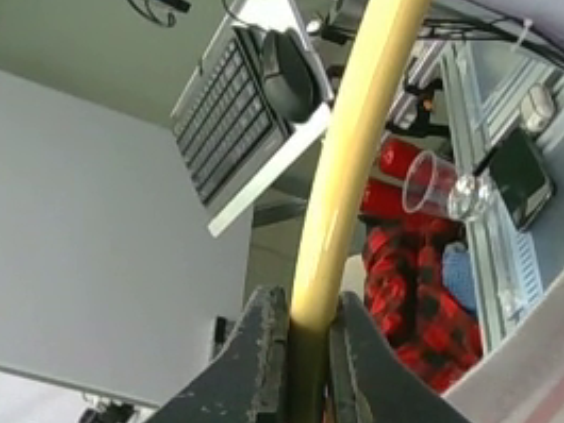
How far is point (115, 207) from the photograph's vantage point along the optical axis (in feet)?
10.11

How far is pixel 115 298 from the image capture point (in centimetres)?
291.0

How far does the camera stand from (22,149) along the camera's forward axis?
10.104 ft

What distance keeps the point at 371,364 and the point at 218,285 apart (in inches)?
117.48

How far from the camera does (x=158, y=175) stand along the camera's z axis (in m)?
3.21

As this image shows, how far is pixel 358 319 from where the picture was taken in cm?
11.5

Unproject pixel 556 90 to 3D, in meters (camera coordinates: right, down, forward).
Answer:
(0.351, -0.155, 1.043)

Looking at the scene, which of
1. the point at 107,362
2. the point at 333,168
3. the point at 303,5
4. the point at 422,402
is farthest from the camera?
the point at 107,362

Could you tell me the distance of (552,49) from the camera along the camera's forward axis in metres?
0.95

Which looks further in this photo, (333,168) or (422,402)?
(333,168)

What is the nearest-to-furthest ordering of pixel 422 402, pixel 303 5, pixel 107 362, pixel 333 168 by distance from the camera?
pixel 422 402 → pixel 333 168 → pixel 303 5 → pixel 107 362

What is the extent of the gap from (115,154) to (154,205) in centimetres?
25.8

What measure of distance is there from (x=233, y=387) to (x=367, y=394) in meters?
0.01

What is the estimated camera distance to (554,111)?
103.4cm

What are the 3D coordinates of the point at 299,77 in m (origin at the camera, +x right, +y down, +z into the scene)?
(0.019, -0.143, 0.880)

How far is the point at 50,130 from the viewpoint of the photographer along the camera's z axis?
3.16 m

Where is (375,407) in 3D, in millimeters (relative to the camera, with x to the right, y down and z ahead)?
(10, 20, 85)

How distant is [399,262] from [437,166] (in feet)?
1.07

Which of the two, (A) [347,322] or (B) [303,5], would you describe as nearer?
(A) [347,322]

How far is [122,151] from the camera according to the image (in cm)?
322.0

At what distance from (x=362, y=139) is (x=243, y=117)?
929mm

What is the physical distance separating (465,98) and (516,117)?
8.44 inches
